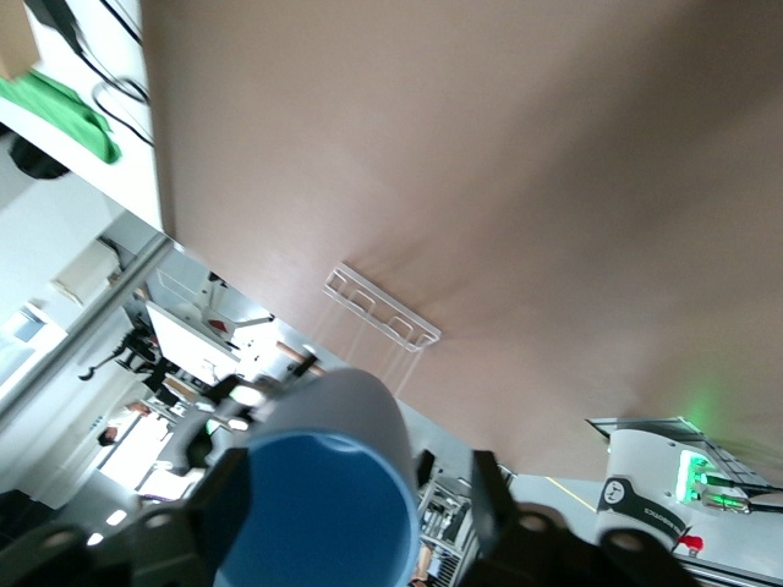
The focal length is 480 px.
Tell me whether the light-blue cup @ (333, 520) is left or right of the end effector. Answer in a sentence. The lateral correction needed for the light-blue cup @ (333, 520) is to the left.
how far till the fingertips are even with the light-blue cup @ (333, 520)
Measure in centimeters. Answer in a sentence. Projected onto the approach axis, the distance from the fingertips to the light-blue cup @ (333, 520) comes to 5.3 centimeters.
